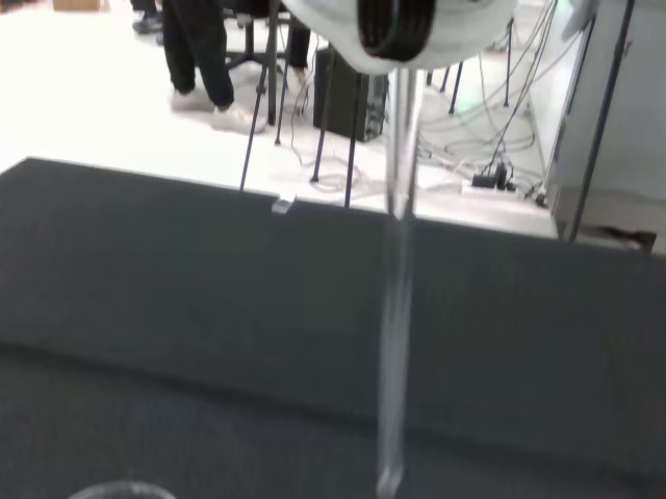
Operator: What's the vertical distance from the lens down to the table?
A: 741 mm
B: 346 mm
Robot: B
